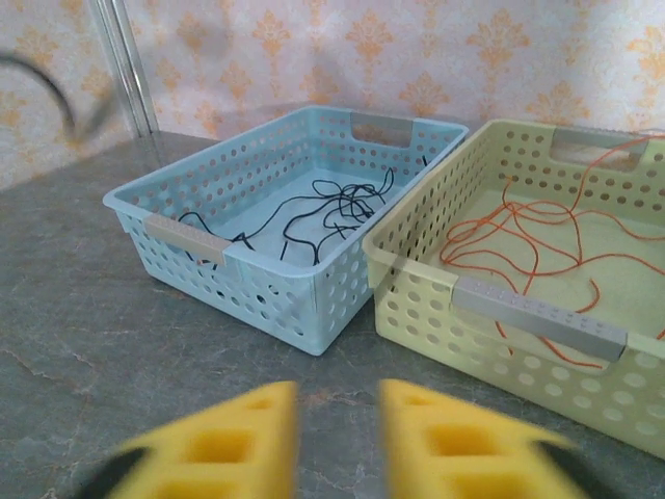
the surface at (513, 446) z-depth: 0.063 m.
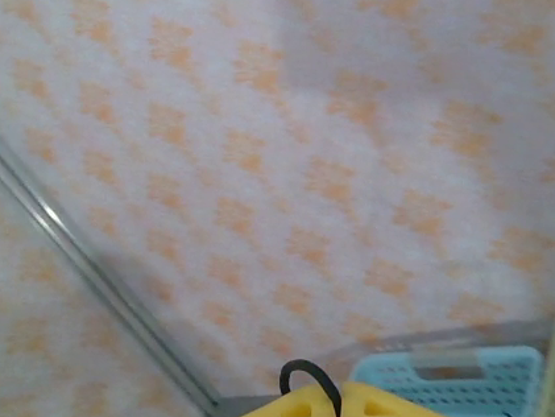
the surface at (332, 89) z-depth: 0.439 m.
